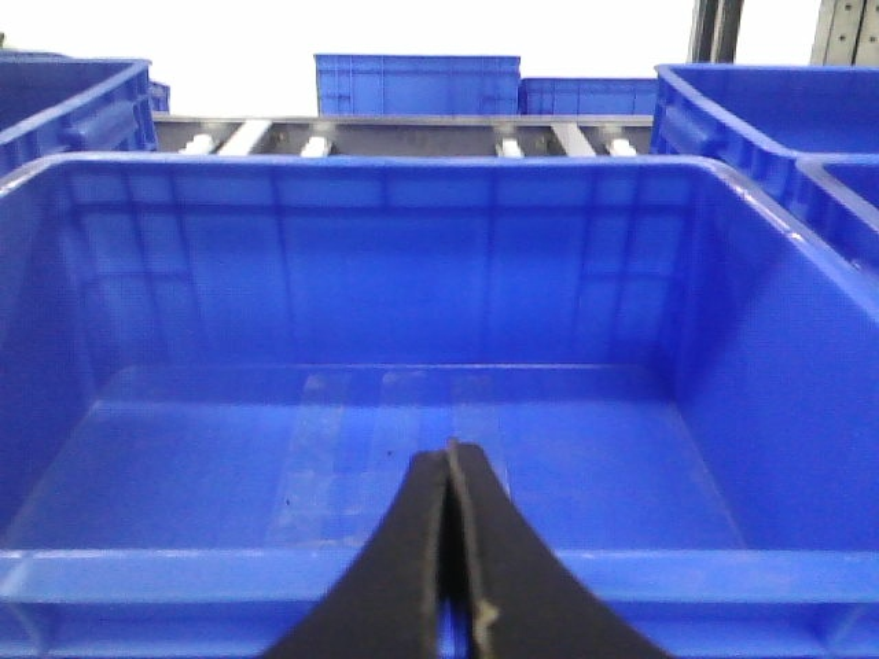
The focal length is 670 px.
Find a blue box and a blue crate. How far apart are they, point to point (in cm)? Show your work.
Blue box: at (541, 95), depth ≈ 179.4 cm
Blue crate: at (355, 83), depth ≈ 144.7 cm
Gap across the image ≈ 46.0 cm
Depth gap = 179.4 − 144.7 = 34.7 cm
Total distance = √(gap across the image² + depth gap²) = √(46.0² + 34.7²) = 57.6 cm
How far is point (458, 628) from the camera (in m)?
0.098
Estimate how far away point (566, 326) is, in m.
0.489
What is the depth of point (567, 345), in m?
0.498
